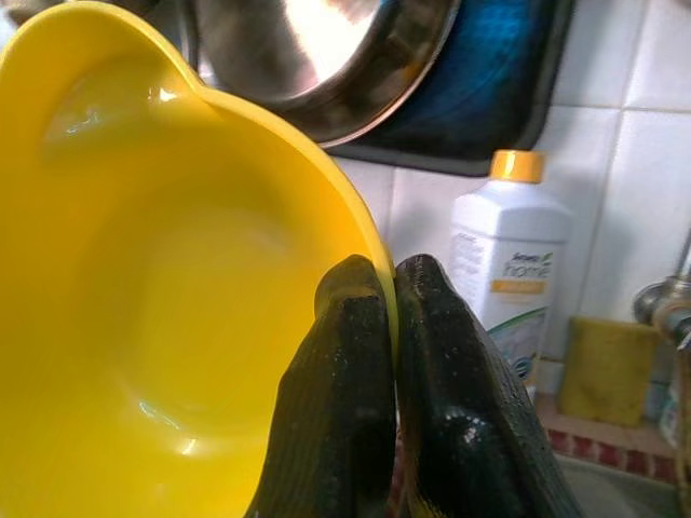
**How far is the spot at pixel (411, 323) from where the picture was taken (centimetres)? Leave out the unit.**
7.2

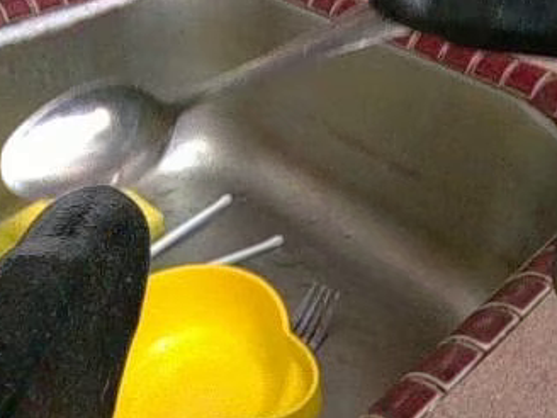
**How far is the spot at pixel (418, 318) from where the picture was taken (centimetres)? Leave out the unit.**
40.3

